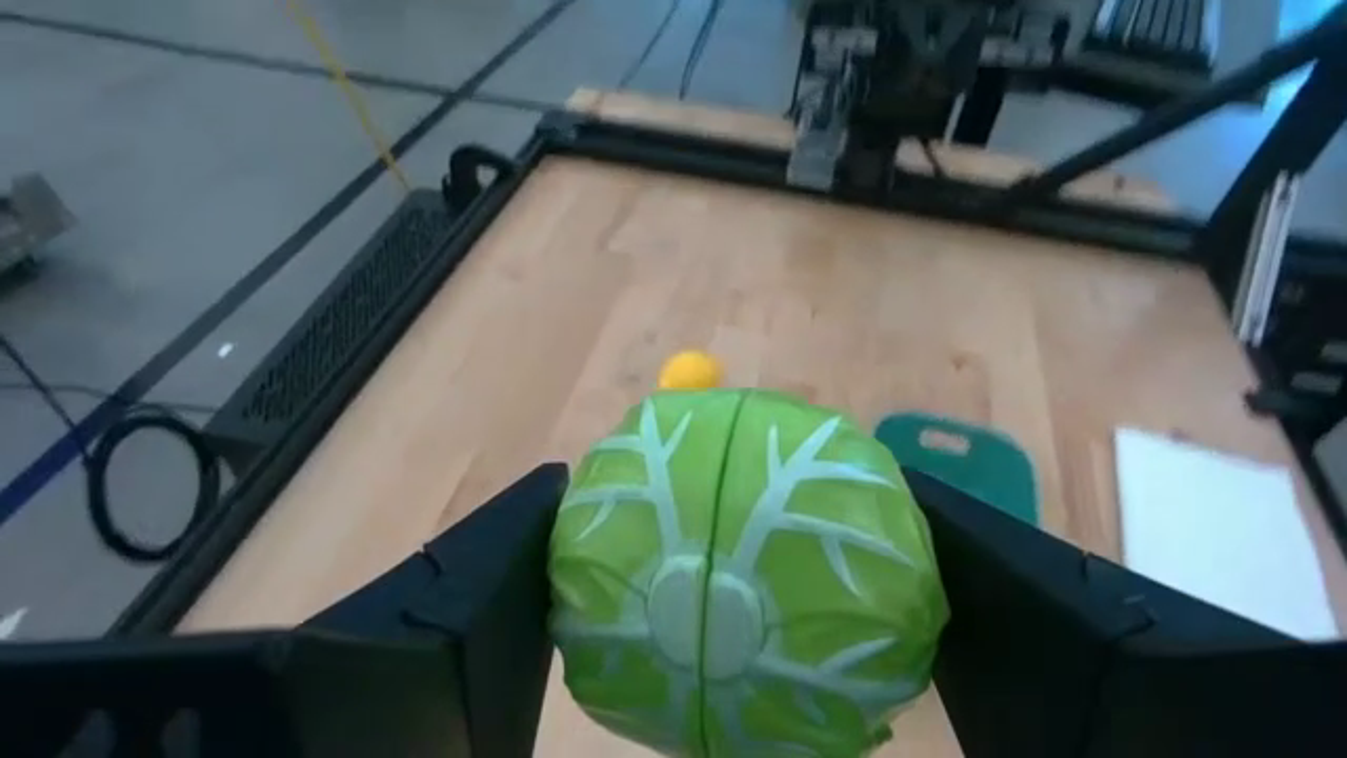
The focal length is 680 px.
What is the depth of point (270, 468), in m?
0.457
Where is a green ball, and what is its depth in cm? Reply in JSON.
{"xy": [750, 611], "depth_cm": 7.4}
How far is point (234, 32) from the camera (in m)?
2.850
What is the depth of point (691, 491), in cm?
8.0
